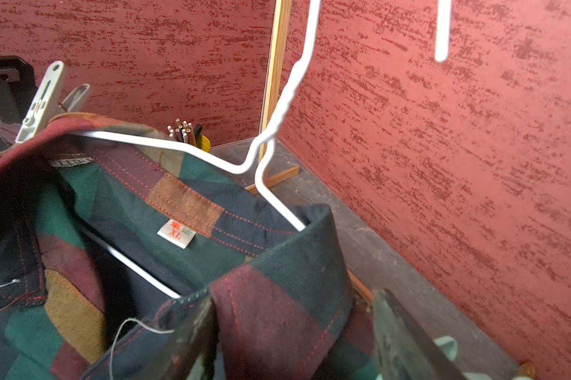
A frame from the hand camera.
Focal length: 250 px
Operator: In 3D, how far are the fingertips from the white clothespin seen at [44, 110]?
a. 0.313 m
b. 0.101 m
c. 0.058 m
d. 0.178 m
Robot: d. 0.178 m
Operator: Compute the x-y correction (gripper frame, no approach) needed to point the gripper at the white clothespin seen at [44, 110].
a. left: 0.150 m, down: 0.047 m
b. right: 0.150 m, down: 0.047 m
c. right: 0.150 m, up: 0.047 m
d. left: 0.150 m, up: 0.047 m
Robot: d. left: 0.150 m, up: 0.047 m
